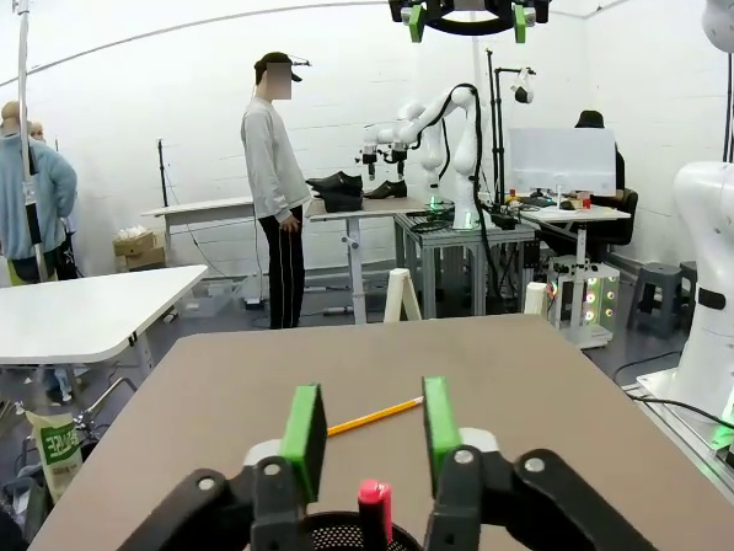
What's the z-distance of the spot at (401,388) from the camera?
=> Around 518 millimetres.
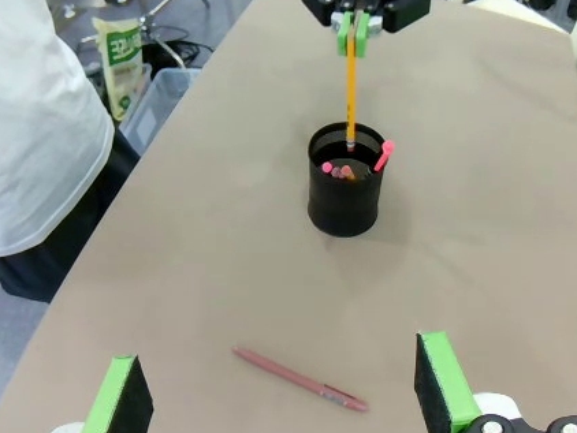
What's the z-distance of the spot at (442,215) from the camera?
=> Around 571 millimetres.
